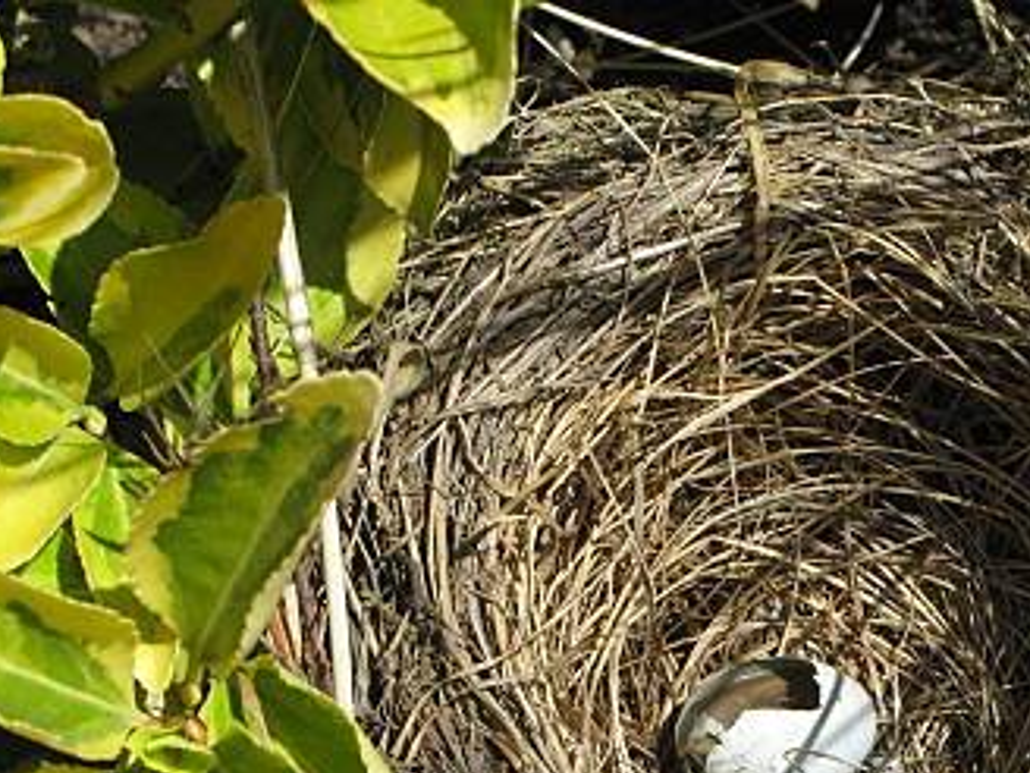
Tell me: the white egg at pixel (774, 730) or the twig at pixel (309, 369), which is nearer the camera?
For the white egg at pixel (774, 730) versus the twig at pixel (309, 369), closer to the camera is the twig.
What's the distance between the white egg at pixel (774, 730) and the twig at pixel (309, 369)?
distance from the white egg at pixel (774, 730) to the twig at pixel (309, 369) is roughly 9.4 centimetres
